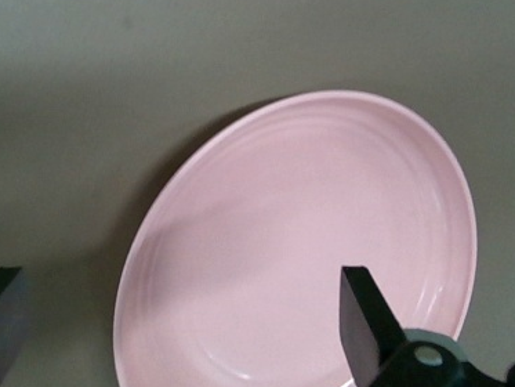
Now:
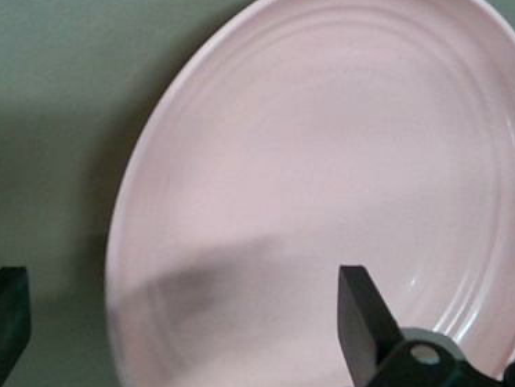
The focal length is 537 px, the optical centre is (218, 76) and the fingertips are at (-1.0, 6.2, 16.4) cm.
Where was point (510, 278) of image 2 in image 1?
[445, 284]
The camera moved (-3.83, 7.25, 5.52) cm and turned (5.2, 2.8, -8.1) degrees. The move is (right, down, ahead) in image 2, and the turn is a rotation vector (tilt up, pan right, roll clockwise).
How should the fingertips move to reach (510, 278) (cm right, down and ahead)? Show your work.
Match in image 1: (445, 284)
Lens distortion: small
Corrected for the turn = (445, 284) rotated by (-5.2, -2.8, 8.1) degrees = (388, 367)
Parallax in x = 388 - 510 = -122 px
Pixels from centre = 388 - 218 = 170 px
Depth = (focal length * move right - pixels from centre * move ahead) / parallax = (537 * (-3.83) - 170 * 5.52) / (-122) = (-2056.71 - 938.4) / (-122) = -2995.11 / (-122) = 24.6 cm
Right of the camera ~ 13.5 cm
Down from the camera ~ 9.4 cm
Offset = (right, down, depth) - fingertips = (13.5, 9.4, 24.6) - (-1.0, 6.2, 16.4) = (14.5, 3.2, 8.2) cm
Would closing now pinch that exact spot? no
